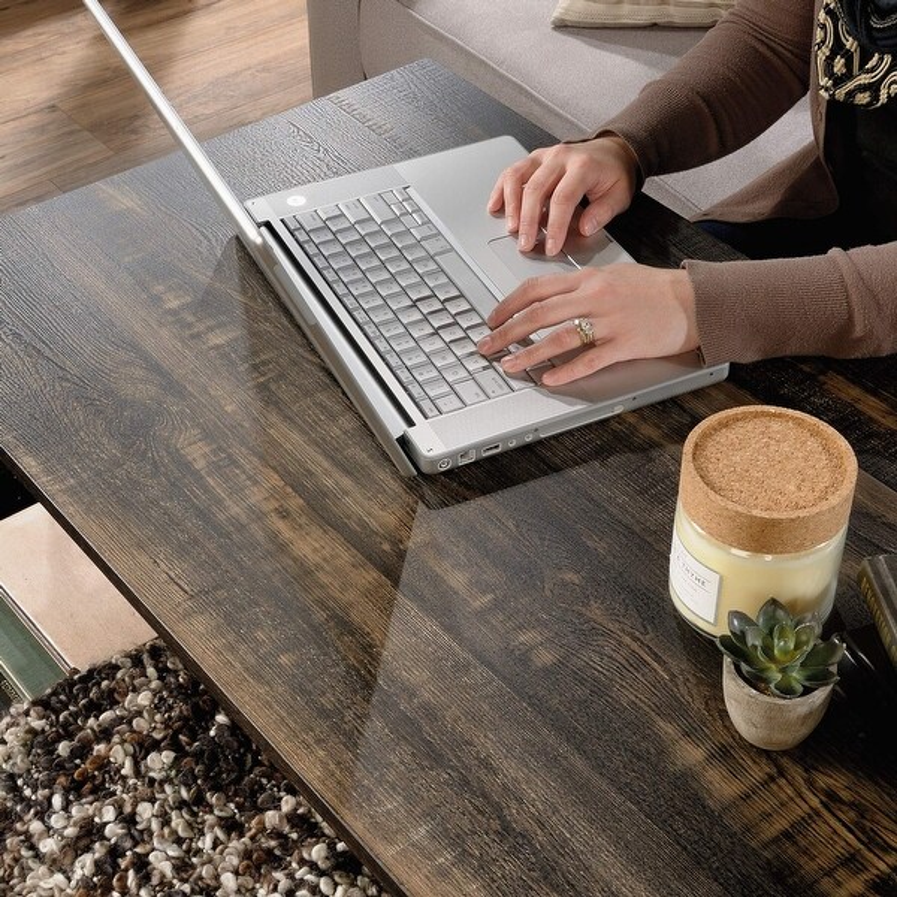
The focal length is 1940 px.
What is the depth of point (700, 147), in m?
1.723
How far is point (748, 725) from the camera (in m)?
1.180
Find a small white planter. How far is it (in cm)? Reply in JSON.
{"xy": [770, 712], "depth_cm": 115.9}
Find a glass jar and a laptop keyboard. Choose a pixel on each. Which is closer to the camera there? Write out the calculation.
Glass jar: pixel (760, 516), depth ~ 113.5 cm
Laptop keyboard: pixel (407, 296), depth ~ 148.2 cm
Depths: 113.5 < 148.2
Closer: glass jar
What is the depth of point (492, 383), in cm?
140.6
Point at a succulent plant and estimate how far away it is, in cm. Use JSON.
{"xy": [781, 651], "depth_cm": 114.0}
